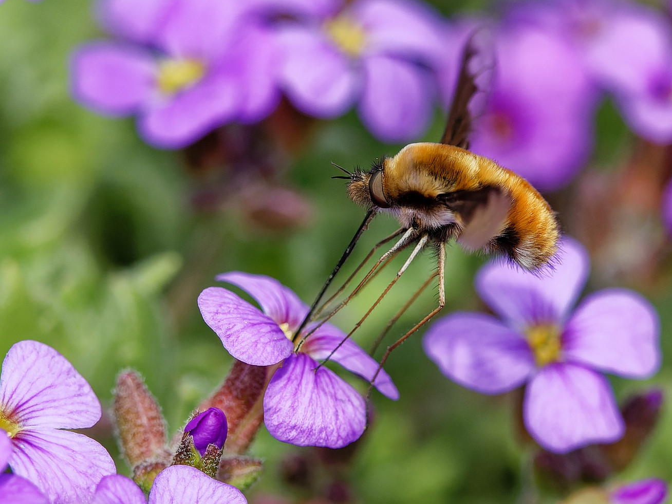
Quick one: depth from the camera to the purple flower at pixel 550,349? I'd estimate 98 mm.
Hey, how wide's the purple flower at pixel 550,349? I'd put it at 15 mm.
